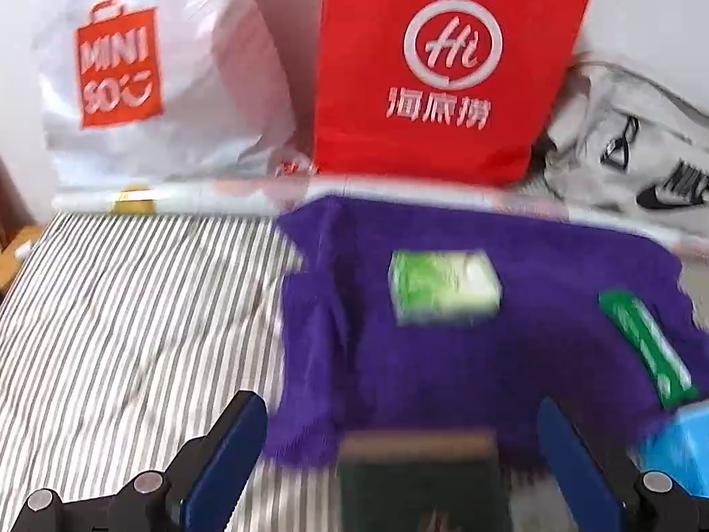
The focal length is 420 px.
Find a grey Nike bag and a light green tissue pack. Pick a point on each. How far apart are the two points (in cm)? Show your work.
Grey Nike bag: pixel (647, 155), depth ≈ 38.1 cm
Light green tissue pack: pixel (444, 281), depth ≈ 29.6 cm
Difference across the image ≈ 27.3 cm
Depth difference = 38.1 − 29.6 = 8.5 cm
Straight-line distance = √(difference across the image² + depth difference²) = √(27.3² + 8.5²) = 28.6 cm
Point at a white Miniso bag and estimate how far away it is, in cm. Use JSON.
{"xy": [152, 47], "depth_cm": 22.4}
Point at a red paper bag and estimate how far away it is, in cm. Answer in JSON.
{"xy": [444, 53], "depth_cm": 31.6}
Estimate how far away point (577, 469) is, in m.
0.083
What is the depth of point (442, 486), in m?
0.173
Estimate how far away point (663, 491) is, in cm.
6.5
